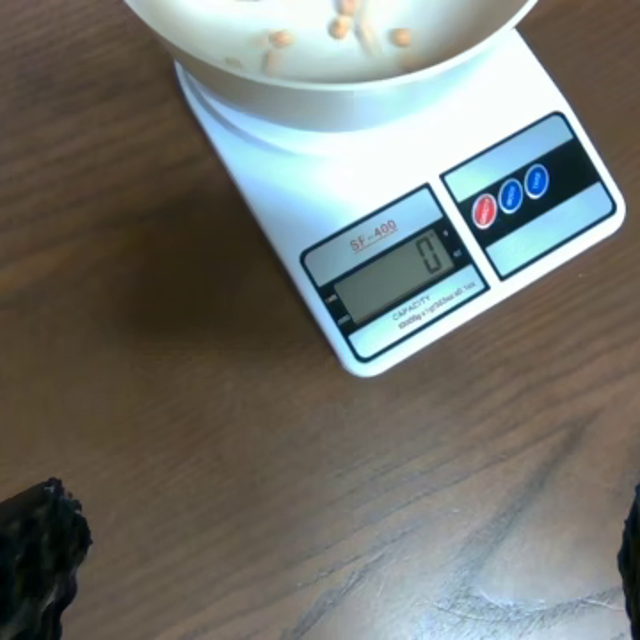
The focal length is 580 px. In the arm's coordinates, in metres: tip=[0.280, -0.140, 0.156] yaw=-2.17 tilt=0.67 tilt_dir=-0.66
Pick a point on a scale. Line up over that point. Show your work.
Scale: at (447, 248)
Spot straight below the gripper: (339, 476)
Offset right in the image ≈ 0.045 m
Offset up in the image ≈ 0.099 m
Image right, in the arm's axes = (cos(yaw), sin(yaw)) = (cos(-2.17), sin(-2.17)) = (-0.564, -0.826)
Image up, in the arm's axes = (-sin(yaw), cos(yaw)) = (0.826, -0.564)
Move = offset right * image right + offset up * image up = 0.045 * (-0.564, -0.826) + 0.099 * (0.826, -0.564) = (0.056, -0.093) m
Goal = tip + move = (0.280, -0.140) + (0.056, -0.093) = (0.336, -0.233) m
Length of the move = sqrt(0.056^2 + (-0.093)^2) = 0.109 m
Lined up to begin with (within 0.02 m)? 0.109 >= 0.02, so no
